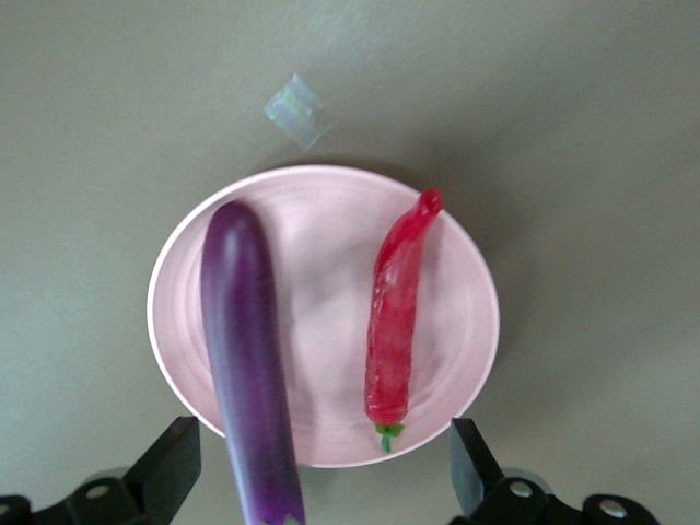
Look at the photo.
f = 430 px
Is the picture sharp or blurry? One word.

Blurry

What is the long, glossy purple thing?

It is an eggplant.

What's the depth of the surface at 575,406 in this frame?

approx. 28.5cm

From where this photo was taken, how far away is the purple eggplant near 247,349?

approx. 21.6cm

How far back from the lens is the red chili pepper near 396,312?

approx. 23.1cm

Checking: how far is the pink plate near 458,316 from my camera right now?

approx. 24.7cm

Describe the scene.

A pink plate sits on a plain greyish surface, holding a long purple eggplant and a red chili pepper. A small clear, shiny square lies just beyond the plate. Two dark gripper fingers reach in from the bottom corners.

